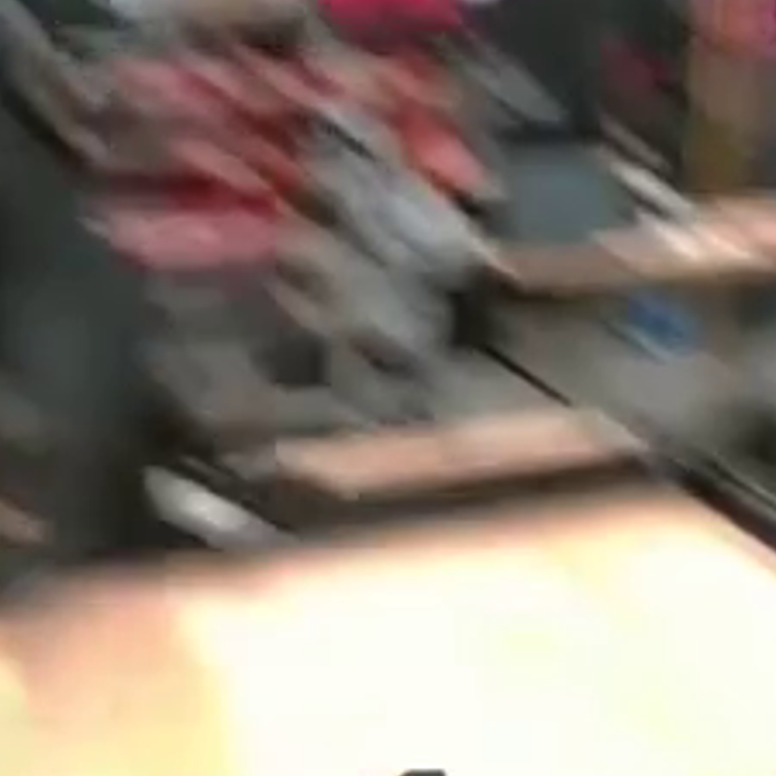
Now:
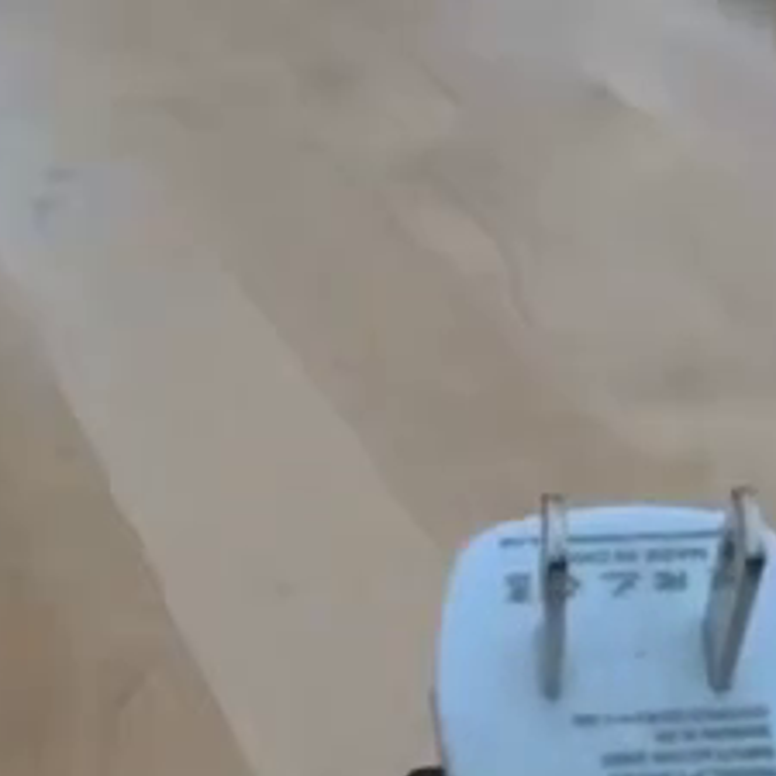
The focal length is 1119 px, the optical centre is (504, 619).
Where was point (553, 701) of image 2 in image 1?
out of view
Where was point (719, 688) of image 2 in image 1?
out of view
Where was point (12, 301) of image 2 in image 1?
out of view
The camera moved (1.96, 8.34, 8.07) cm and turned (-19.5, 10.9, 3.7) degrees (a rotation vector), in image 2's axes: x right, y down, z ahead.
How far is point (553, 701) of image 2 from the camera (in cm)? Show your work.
Same point in image 1: out of view, so can't triangulate
Depth by eye ≈ 8.6 cm
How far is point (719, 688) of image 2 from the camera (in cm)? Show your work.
Same point in image 1: out of view, so can't triangulate
Depth by eye ≈ 8.6 cm
